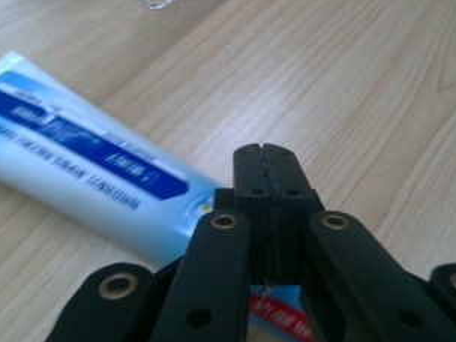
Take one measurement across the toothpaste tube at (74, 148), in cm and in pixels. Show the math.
Real size: about 4.3 cm
Edge pixels: (47, 202), (95, 107)
Apparent size = sqrt((95 - 47)^2 + (202 - 107)^2) = 106 px
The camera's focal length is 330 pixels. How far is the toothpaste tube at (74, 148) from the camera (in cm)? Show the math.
Distance from the camera = focal length * real size / apparent size = 330 * 4.3 / 106 = 13.4 cm
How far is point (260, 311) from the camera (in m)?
0.089
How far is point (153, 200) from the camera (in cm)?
11.1
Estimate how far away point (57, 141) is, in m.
0.124
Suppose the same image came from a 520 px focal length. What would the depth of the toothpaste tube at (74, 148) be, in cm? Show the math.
Distance from the camera = focal length * real size / apparent size = 520 * 4.3 / 106 = 21.1 cm
